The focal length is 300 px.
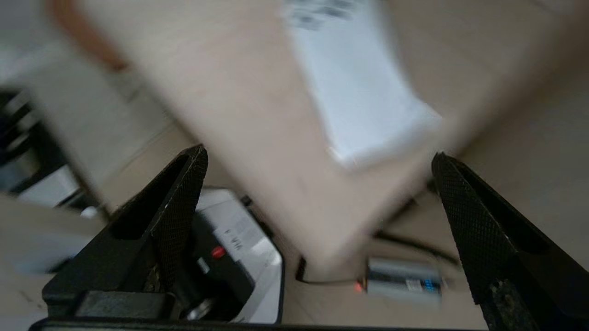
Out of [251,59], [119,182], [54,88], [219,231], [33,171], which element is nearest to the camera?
[251,59]

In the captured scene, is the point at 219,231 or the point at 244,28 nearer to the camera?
the point at 244,28

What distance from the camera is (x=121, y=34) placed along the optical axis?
1.175 feet

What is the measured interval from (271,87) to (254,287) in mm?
583

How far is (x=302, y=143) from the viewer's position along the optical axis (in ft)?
0.898

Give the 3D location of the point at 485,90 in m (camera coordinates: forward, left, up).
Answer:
(0.271, -0.173, 0.071)

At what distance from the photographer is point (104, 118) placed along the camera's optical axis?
1315 millimetres

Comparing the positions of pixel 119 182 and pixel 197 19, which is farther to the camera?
pixel 119 182

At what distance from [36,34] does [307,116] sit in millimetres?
1998

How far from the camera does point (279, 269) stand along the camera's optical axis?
29.22 inches

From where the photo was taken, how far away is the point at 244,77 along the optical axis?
309 millimetres

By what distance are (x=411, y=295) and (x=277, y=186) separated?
81.1cm

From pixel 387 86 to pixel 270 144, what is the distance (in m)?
0.126

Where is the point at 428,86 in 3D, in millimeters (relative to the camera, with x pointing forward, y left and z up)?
(281, -125, 77)

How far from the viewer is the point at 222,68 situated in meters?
0.316

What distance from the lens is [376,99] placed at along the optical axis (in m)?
0.283

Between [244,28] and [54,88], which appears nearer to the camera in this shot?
[244,28]

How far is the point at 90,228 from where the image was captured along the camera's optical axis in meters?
0.402

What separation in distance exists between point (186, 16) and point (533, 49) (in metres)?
0.369

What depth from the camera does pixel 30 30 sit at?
5.139ft

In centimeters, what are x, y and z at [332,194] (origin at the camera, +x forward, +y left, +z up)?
(25.0, -3.0, -2.3)

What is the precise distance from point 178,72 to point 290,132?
0.150 meters

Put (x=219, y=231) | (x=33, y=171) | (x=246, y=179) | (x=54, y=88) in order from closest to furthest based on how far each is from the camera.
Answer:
(x=246, y=179) → (x=33, y=171) → (x=219, y=231) → (x=54, y=88)
